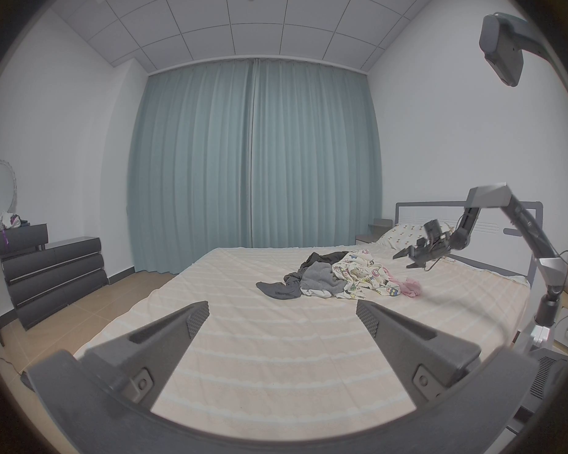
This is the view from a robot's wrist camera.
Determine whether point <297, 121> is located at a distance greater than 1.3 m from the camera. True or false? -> True.
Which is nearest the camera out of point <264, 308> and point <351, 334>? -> Point <351, 334>.
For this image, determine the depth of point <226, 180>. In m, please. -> Approximately 1.65 m.
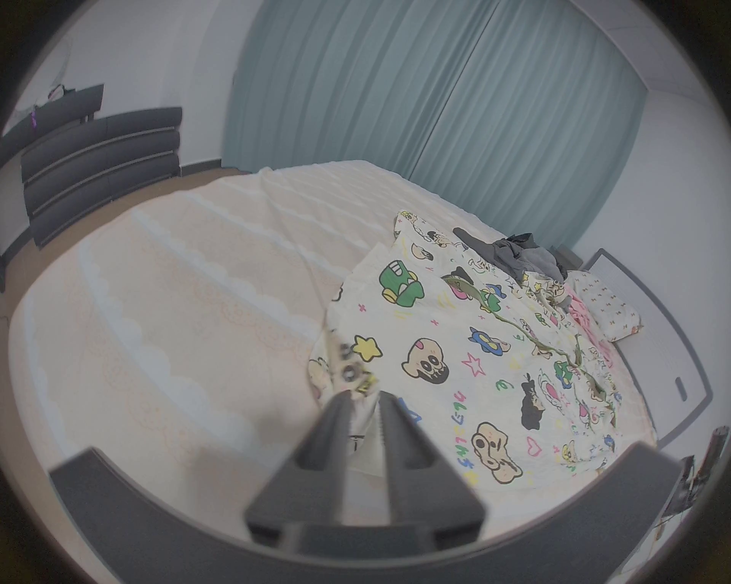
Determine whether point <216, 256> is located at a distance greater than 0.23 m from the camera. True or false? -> False.
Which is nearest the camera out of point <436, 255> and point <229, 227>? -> Point <229, 227>.
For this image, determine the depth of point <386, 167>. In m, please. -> Approximately 1.29 m.
